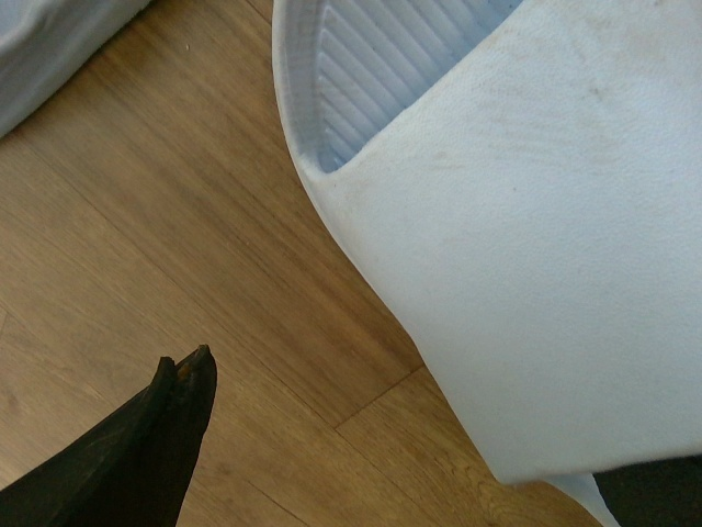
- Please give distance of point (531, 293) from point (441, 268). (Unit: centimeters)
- 1.8 cm
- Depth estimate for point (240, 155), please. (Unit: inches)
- 6.1 in
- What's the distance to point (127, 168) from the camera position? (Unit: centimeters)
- 17.4 cm
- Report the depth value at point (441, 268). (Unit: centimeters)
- 8.5 cm
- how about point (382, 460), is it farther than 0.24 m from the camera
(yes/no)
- No
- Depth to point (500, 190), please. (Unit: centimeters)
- 7.4 cm
